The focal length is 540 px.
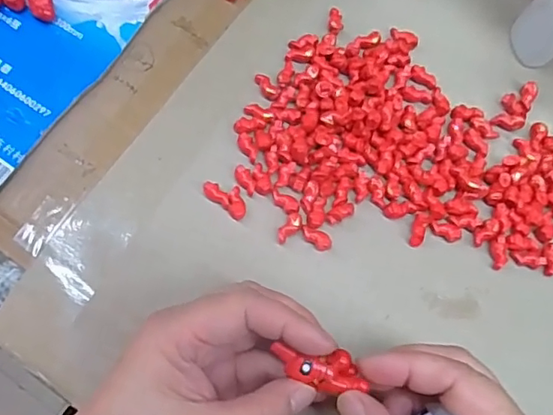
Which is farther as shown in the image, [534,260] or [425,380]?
[534,260]

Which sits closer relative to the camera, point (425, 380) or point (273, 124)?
point (425, 380)

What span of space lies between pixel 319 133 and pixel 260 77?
0.169 ft

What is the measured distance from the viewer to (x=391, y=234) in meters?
0.307

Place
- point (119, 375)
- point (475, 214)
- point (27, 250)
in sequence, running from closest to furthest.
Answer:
point (119, 375), point (27, 250), point (475, 214)

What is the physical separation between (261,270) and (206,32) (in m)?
0.156

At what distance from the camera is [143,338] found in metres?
0.220

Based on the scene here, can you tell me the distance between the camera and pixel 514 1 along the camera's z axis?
371mm

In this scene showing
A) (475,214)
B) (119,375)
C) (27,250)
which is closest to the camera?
(119,375)

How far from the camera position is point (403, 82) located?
33.6 centimetres

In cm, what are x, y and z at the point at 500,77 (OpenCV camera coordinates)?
(14.0, -8.2, 35.3)

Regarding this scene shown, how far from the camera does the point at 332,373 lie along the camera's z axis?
0.767 ft

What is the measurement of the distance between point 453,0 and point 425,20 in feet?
0.089

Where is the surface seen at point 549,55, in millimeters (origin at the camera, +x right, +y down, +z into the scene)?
(165, -93, 343)

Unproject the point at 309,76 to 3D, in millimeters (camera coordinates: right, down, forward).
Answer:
(19, -79, 328)

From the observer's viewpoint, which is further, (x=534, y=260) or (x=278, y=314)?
(x=534, y=260)

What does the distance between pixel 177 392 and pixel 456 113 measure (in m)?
0.230

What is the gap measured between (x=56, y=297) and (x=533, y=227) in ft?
0.859

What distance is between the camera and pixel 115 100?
1.030 ft

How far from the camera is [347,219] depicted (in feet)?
1.009

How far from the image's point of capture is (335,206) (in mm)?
302

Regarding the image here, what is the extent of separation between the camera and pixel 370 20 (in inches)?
13.80

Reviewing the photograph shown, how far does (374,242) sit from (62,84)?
0.668ft
